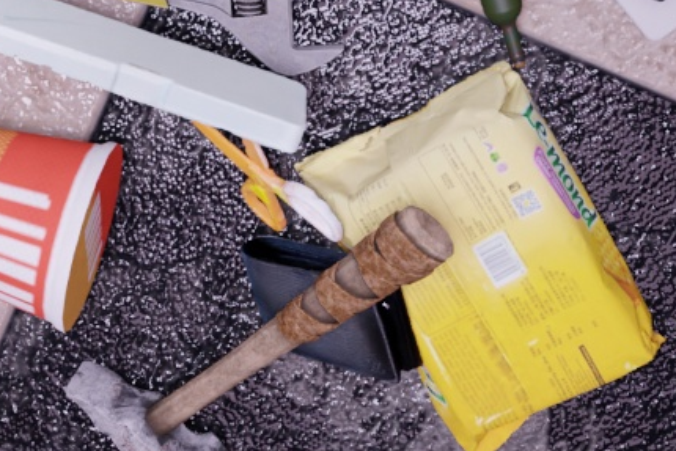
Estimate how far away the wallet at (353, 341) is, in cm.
94.3
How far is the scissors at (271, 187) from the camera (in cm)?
92.0
